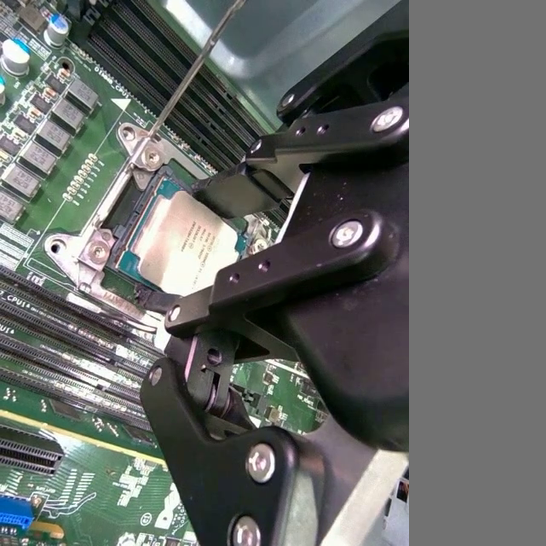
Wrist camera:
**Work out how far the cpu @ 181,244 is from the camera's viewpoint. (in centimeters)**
14.5 centimeters

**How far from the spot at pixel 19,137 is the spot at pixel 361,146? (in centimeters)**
11.0 centimeters

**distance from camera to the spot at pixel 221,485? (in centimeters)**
6.7 centimeters

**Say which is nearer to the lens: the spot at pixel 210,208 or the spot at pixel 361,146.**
the spot at pixel 361,146

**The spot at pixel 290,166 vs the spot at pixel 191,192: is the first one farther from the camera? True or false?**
false

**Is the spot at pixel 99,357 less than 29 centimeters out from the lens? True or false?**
true

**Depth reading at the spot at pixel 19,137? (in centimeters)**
11.7 centimeters

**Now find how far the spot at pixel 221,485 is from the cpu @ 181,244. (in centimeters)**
9.6 centimeters

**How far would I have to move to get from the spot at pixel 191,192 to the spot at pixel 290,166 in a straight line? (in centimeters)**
5.8 centimeters

